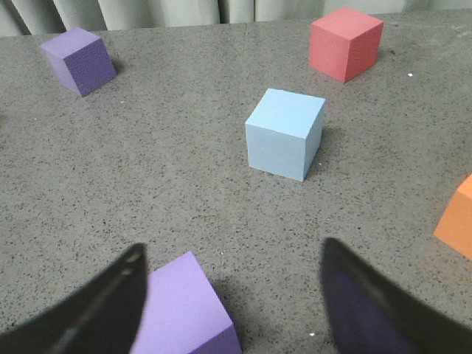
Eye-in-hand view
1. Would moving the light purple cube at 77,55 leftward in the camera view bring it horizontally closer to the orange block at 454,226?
No.
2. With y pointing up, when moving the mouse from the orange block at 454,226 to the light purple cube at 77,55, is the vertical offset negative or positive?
Positive.
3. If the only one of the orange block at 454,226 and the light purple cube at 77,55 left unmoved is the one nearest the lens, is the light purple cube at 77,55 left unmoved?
No.
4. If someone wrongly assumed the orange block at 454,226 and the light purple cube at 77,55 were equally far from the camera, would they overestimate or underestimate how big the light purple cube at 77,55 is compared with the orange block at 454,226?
Underestimate.
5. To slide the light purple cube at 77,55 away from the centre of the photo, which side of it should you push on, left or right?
Right.
